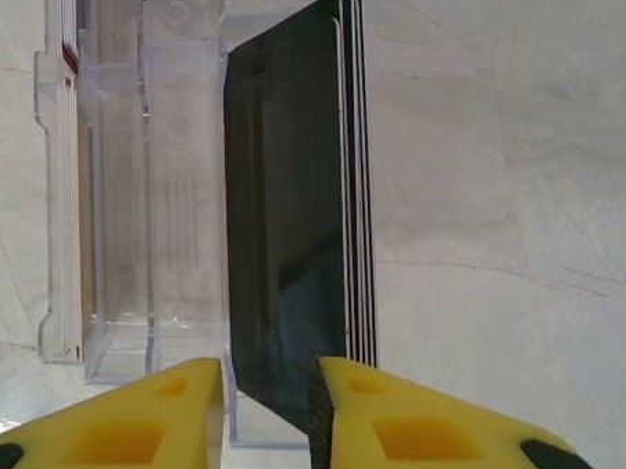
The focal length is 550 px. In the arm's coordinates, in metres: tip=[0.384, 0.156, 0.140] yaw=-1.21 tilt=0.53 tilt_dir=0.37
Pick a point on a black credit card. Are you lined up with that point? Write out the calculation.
Black credit card: at (286, 221)
Spot straight below the gripper: (268, 347)
Gap right in the picture ~ 0.004 m
Gap up in the picture ~ 0.028 m
Picture right, in the arm's axes = (cos(yaw), sin(yaw)) = (cos(-1.21), sin(-1.21)) = (0.353, -0.936)
Picture up, in the arm's axes = (-sin(yaw), cos(yaw)) = (0.936, 0.353)
Move = gap right * picture right + gap up * picture up = 0.004 * (0.353, -0.936) + 0.028 * (0.936, 0.353) = (0.028, 0.006) m
Target = tip + move = (0.384, 0.156) + (0.028, 0.006) = (0.412, 0.162) m
Length of the move = sqrt(0.028**2 + 0.006**2) = 0.029 m
Lined up (within 0.02 m)? 0.029 >= 0.02, so no
